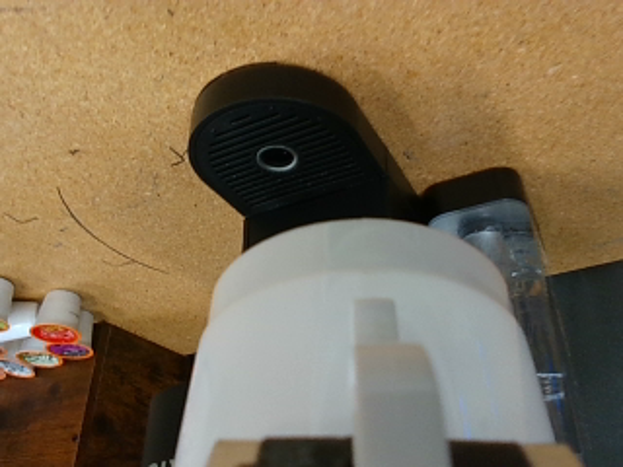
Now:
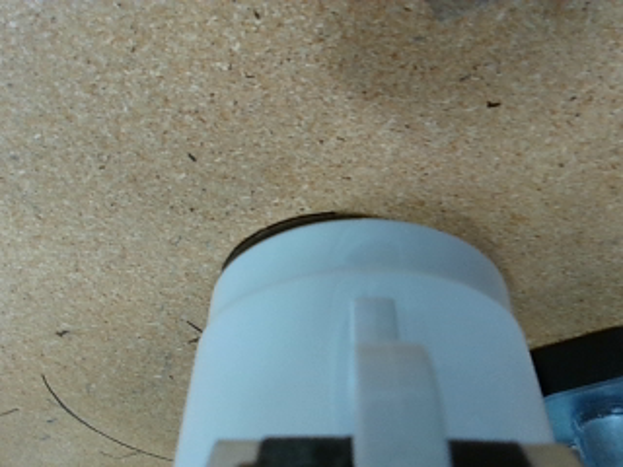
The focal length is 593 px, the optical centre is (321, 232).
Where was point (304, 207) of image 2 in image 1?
[254, 56]
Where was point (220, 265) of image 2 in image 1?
[193, 101]
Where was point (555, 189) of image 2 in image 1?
[437, 51]
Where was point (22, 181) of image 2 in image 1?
[48, 26]
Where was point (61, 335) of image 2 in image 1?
[73, 154]
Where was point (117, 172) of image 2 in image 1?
[117, 21]
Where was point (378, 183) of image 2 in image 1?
[308, 40]
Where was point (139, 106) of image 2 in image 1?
out of view
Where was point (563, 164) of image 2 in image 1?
[440, 31]
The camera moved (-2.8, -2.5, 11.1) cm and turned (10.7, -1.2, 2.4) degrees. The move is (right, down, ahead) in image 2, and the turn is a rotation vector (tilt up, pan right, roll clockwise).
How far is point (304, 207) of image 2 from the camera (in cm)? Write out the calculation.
Same point in image 1: (254, 56)
Lens distortion: small
Corrected for the turn = (254, 56) rotated by (-10.7, 1.2, -2.4) degrees = (264, 174)
Parallax in x = 264 − 304 = -40 px
Pixels from centre = 264 − 321 = -57 px
Depth = (focal length × move right − pixels from centre × move ahead) ÷ parallax = (593 × (-2.8) − (-57) × 11.1) ÷ (-40) = (-1660.4 − (-632.7)) ÷ (-40) = -1027.7 ÷ (-40) = 25.7 cm
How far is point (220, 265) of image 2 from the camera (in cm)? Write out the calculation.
Same point in image 1: (193, 101)
Lens distortion: small
Corrected for the turn = (193, 101) rotated by (-10.7, 1.2, -2.4) degrees = (206, 219)
Parallax in y = 219 − 265 = -46 px
Pixels from centre = 219 − 232 = -13 px
Depth = (focal length × move down − pixels from centre × move ahead) ÷ parallax = (593 × (-2.5) − (-13) × 11.1) ÷ (-46) = (-1482.5 − (-144.3)) ÷ (-46) = -1338.2 ÷ (-46) = 29.1 cm
